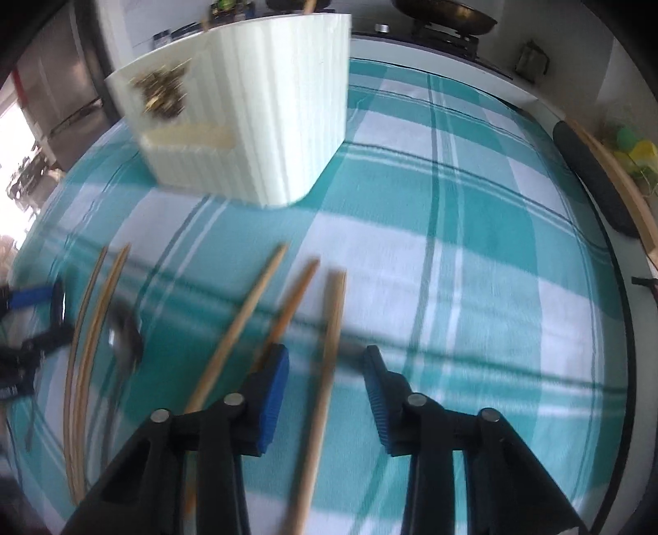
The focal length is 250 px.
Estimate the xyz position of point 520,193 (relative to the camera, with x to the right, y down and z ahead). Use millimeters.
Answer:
(198, -93, 187)

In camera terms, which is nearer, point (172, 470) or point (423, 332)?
point (172, 470)

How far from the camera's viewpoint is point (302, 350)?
0.418ft

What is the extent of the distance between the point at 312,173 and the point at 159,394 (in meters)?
0.175

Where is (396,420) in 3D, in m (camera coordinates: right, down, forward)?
(0.023, 0.044, 0.072)

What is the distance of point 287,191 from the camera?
6.28 inches

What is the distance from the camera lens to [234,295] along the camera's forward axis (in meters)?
0.141

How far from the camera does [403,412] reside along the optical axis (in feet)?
0.244

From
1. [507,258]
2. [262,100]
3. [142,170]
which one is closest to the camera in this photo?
[262,100]

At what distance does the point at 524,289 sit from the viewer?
14.1 centimetres

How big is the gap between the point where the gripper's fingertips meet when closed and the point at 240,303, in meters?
0.057

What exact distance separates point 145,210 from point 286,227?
0.138 metres

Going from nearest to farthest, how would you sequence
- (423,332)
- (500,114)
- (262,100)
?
(262,100)
(423,332)
(500,114)

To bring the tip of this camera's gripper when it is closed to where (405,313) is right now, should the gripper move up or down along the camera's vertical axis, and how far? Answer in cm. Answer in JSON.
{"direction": "up", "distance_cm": 2.0}

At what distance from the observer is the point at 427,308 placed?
0.449 feet

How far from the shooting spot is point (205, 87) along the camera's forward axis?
0.289ft

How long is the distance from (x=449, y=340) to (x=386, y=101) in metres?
0.303

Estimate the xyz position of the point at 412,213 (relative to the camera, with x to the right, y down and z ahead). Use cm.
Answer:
(6.3, -5.1, 16.8)

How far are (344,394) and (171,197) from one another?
20.4 cm

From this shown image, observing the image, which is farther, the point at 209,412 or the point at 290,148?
the point at 290,148

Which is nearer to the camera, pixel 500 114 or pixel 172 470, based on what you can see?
pixel 172 470

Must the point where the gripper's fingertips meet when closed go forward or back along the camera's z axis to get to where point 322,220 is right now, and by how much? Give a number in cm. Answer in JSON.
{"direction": "forward", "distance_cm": 3.6}

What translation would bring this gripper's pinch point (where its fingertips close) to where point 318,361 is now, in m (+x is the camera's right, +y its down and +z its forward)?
(-0.004, 0.003, -0.004)

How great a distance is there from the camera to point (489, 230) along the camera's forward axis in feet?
0.535

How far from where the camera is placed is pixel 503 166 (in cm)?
20.5

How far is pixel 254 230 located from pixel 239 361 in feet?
0.281

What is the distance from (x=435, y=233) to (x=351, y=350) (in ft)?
0.325
